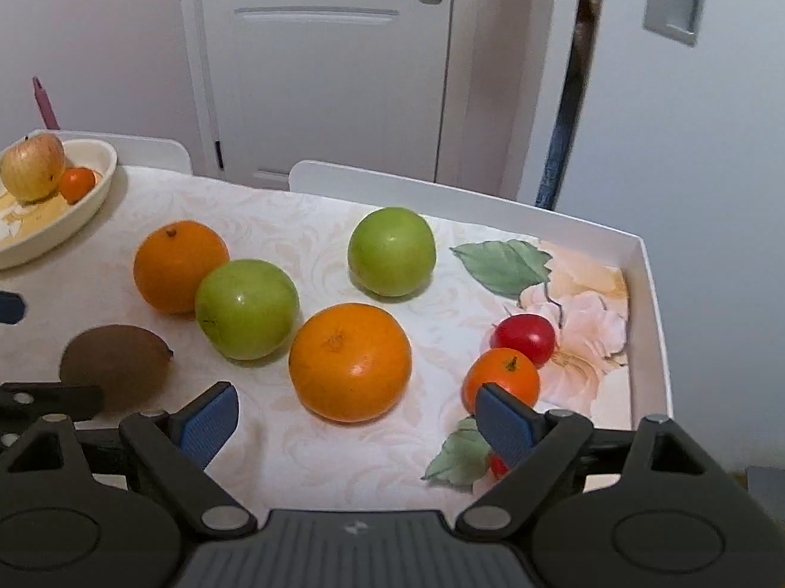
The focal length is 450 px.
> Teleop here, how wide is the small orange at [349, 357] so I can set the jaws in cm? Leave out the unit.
5.6
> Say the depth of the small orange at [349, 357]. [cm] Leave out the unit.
19.3
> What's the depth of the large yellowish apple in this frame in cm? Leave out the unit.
32.5
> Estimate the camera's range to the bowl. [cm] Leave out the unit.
28.7
